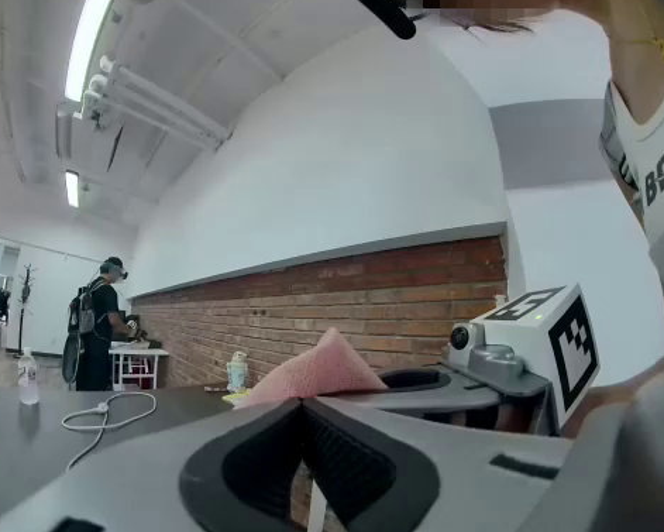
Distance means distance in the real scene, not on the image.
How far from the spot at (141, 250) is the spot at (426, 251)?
approx. 438.8 cm

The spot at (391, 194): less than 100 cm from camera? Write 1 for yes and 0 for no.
1

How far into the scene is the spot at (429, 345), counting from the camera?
approx. 67.6 cm

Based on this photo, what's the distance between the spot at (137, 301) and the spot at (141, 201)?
approx. 196.5 cm

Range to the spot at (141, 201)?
approx. 300.8 cm

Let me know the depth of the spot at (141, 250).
approx. 298.4 cm

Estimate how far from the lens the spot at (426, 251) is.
approx. 75.9 cm

